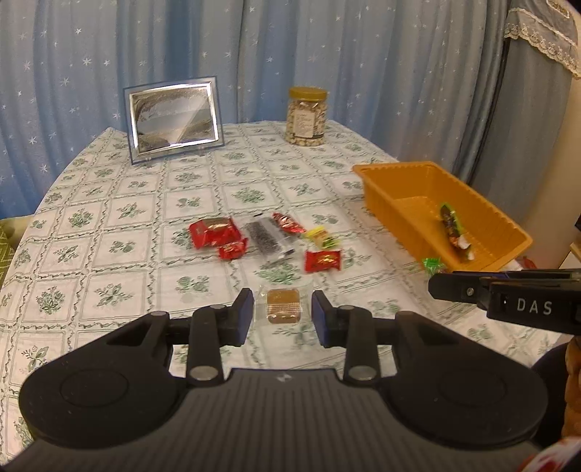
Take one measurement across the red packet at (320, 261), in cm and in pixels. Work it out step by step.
Actual size ~ 4.3 cm
Edge pixels: (305, 261), (340, 261)
Size in the image = 340 - 305 = 35 px
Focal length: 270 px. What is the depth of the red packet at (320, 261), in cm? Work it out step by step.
Depth = focal length * actual size / size in the image = 270 * 4.3 / 35 = 33.2 cm
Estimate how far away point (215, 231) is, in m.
0.341
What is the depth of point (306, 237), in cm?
37.8
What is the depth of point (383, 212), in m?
0.396
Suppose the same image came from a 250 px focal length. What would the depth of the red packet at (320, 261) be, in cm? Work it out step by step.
Depth = focal length * actual size / size in the image = 250 * 4.3 / 35 = 30.7 cm
